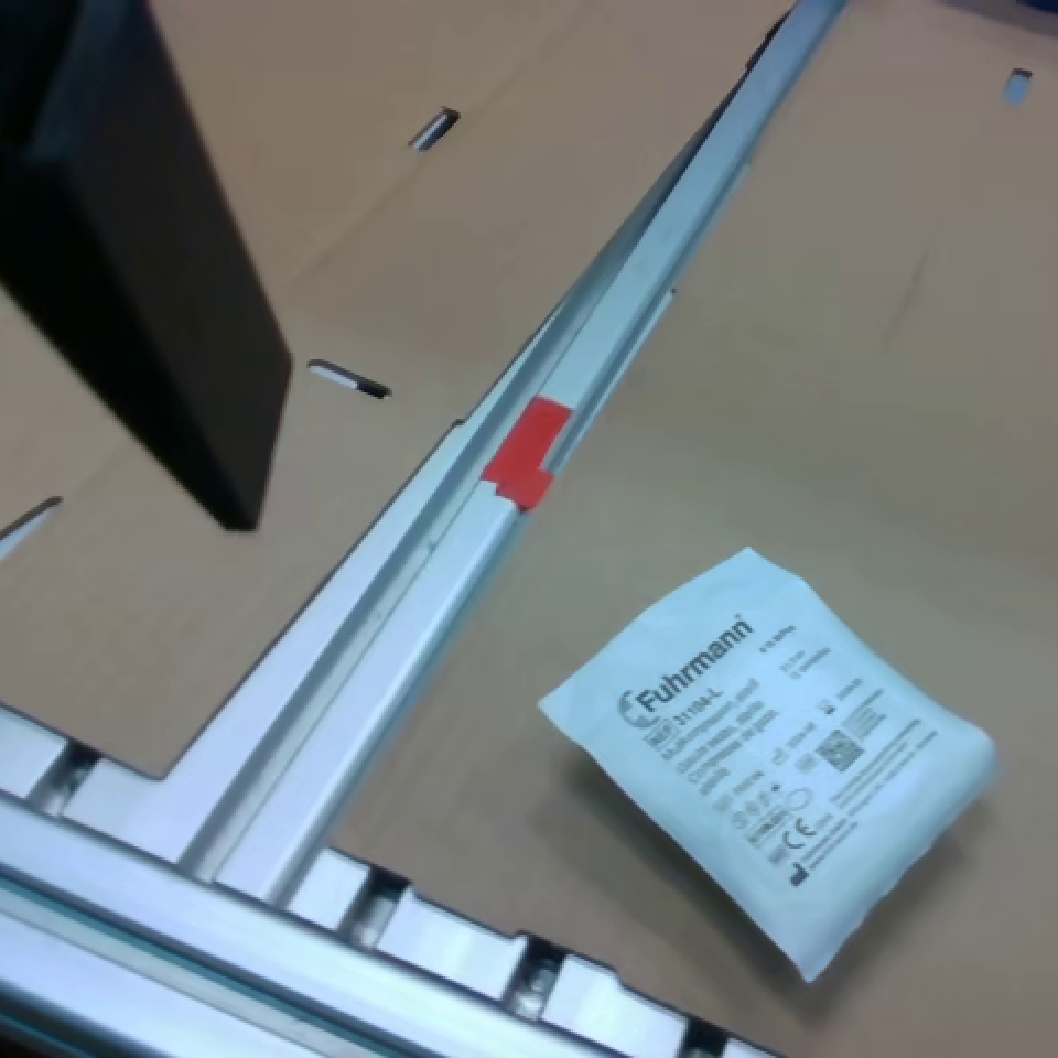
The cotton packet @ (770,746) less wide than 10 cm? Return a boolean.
true

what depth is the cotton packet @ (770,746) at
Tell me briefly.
Roughly 31.5 cm from the viewpoint.

